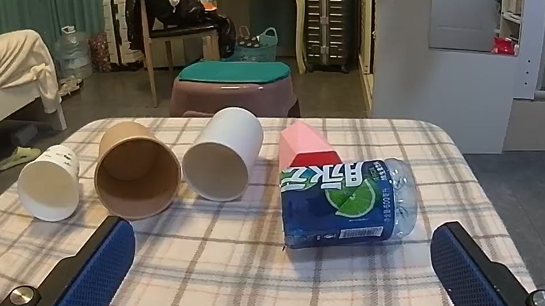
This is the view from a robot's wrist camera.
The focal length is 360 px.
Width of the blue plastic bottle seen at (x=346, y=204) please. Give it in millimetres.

It measures about 68 millimetres.

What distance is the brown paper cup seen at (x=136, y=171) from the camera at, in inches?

Depth: 15.3 inches.

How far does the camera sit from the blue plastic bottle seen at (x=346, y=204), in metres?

0.265 metres, roughly.

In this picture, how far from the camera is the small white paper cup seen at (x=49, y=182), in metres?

I'd say 0.309 metres.

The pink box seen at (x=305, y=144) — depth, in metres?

Roughly 0.342 metres from the viewpoint.

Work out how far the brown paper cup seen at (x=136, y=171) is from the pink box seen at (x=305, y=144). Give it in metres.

Roughly 0.202 metres.

